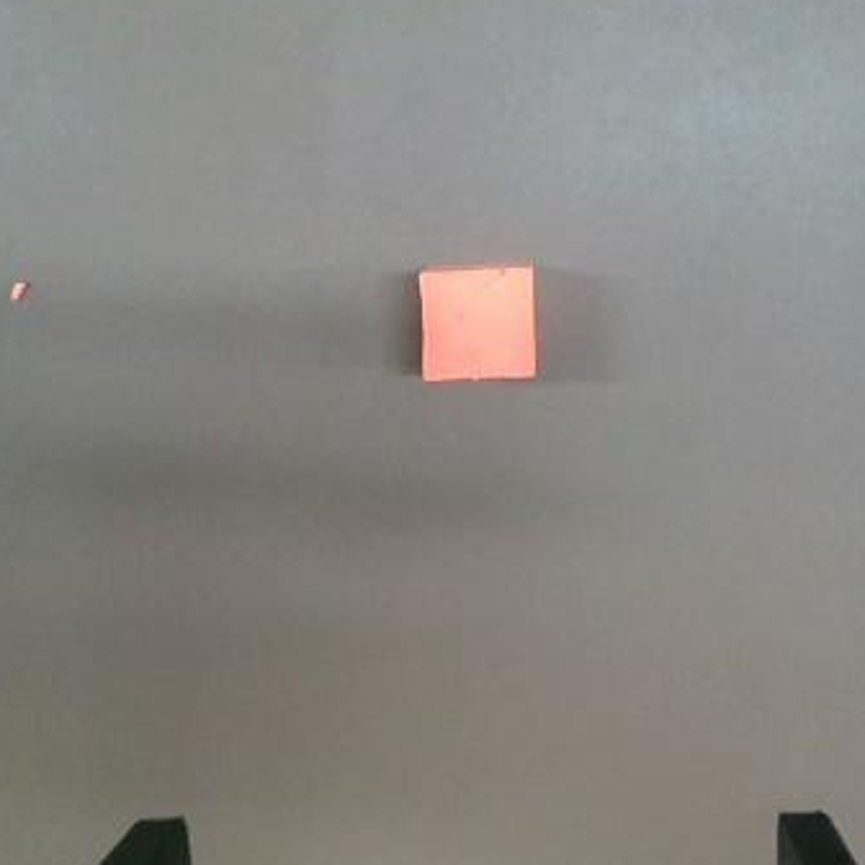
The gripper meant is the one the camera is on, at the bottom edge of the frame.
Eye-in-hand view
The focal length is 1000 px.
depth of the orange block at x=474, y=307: 53.8 cm
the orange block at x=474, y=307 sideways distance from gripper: Left 2.7 cm
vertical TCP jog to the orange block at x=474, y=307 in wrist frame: Up 10.2 cm
